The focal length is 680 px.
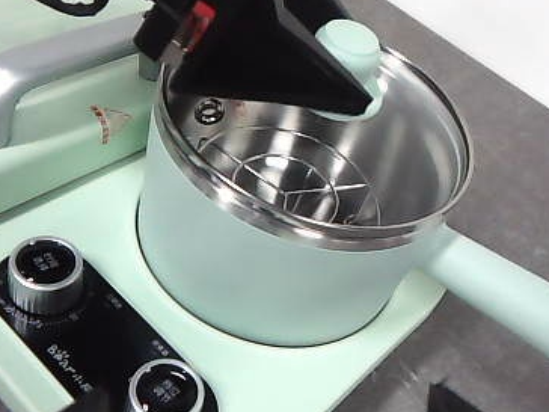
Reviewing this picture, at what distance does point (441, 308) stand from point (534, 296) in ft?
0.472

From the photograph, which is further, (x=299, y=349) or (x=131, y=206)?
(x=131, y=206)

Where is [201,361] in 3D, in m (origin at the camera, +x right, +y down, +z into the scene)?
(-0.035, 0.074, 0.321)

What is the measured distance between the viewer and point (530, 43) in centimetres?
66.7

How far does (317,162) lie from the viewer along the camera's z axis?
37.5 centimetres

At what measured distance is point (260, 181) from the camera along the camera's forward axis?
0.365 metres

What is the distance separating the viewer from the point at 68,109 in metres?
0.358

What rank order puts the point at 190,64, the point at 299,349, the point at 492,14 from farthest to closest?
the point at 492,14 > the point at 299,349 > the point at 190,64

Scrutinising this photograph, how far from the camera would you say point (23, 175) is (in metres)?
0.341

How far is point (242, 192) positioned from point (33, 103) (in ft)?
0.434

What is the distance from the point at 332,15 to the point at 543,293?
0.165 meters

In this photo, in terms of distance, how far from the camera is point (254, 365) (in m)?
0.326

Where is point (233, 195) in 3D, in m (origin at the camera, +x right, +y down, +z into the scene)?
(-0.017, -0.004, 0.281)

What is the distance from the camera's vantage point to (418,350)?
431 mm

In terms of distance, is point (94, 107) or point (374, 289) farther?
point (94, 107)

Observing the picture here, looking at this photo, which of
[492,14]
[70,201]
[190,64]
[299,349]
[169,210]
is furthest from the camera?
[492,14]

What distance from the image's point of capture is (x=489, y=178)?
57.5 centimetres

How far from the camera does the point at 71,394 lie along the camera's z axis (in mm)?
291

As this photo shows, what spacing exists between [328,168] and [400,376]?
140mm

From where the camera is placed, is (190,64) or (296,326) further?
(296,326)

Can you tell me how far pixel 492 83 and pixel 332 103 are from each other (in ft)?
1.435

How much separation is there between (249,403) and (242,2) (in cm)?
17.6

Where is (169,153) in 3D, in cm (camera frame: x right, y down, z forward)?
(-4.6, -2.3, 29.8)
